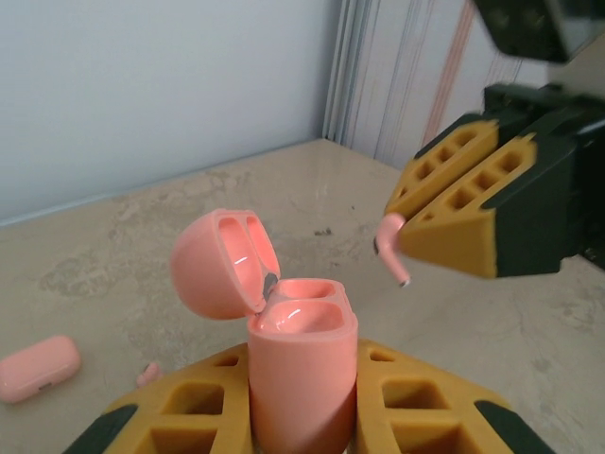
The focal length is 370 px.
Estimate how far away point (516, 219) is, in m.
0.14
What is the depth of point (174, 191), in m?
0.61
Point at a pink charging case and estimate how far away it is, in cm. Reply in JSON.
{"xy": [34, 369], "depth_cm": 30.1}
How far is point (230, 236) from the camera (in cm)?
8.1
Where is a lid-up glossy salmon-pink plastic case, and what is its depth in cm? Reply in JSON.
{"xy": [223, 262], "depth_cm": 6.1}
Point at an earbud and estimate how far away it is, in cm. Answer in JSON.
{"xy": [385, 241], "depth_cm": 16.3}
